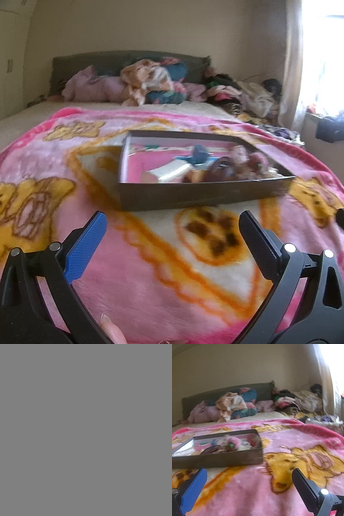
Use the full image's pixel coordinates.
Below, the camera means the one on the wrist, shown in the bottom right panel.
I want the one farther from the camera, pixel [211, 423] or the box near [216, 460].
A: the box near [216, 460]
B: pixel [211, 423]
B: pixel [211, 423]

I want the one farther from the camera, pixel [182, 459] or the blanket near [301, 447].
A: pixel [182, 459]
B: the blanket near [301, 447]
B: the blanket near [301, 447]

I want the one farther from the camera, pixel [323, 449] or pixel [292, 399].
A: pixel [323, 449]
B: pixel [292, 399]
B: pixel [292, 399]

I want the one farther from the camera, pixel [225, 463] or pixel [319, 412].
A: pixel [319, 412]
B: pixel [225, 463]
A: pixel [319, 412]

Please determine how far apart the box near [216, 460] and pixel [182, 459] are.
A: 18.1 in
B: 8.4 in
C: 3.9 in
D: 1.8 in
C: 3.9 in

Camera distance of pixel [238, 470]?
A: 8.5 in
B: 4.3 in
A: 8.5 in

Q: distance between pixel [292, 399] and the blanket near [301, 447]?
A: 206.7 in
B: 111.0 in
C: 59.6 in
C: 59.6 in

